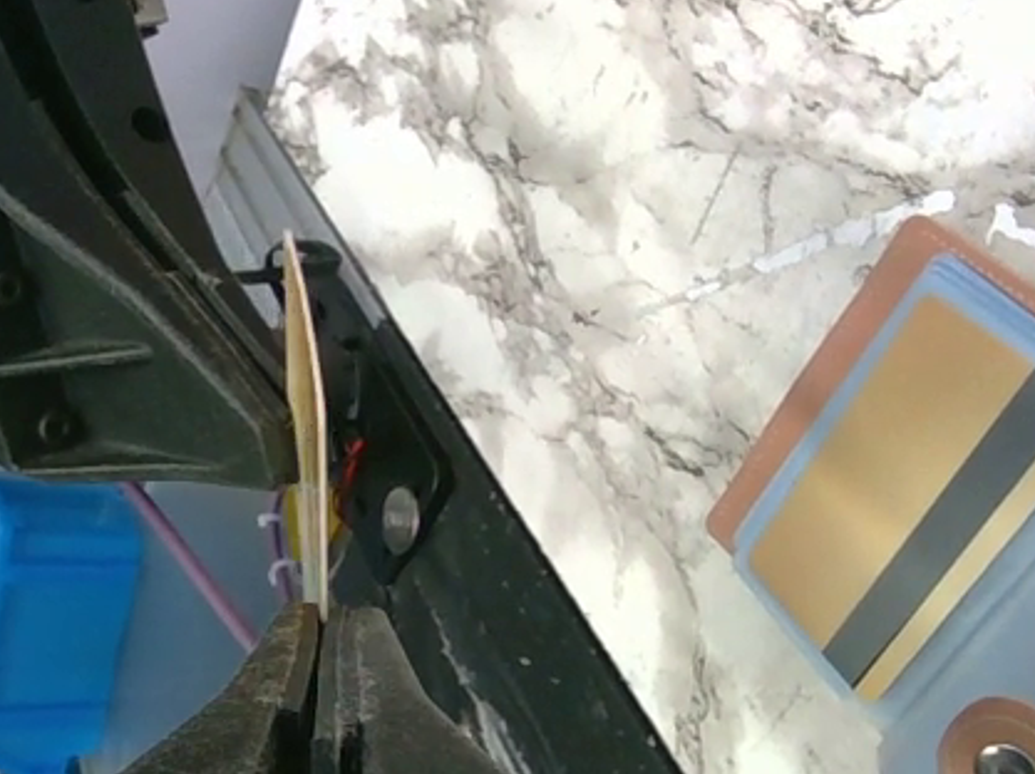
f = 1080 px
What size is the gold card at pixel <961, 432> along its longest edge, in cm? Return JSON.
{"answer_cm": 8.3}

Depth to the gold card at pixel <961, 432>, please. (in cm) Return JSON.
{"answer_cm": 24.0}

